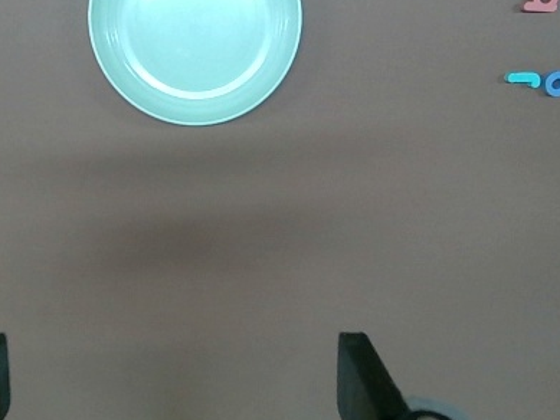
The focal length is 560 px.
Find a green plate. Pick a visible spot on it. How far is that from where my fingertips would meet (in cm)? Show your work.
Where the fingertips would meet: at (175, 345), depth ≈ 16.4 cm
Green plate: at (195, 13), depth ≈ 53.3 cm
Ahead = object depth - fingertip depth = 53.3 - 16.4 = 36.9 cm
Right of the fingertips ≈ -0.4 cm
Down from the fingertips ≈ -17.7 cm
Total distance = sqrt(ahead^2 + right^2 + down^2) = sqrt(36.9^2 + (-0.4)^2 + (-17.7)^2) = 40.9 cm
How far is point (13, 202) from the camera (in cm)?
57.1
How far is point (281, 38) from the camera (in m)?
0.53
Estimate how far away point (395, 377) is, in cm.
61.3
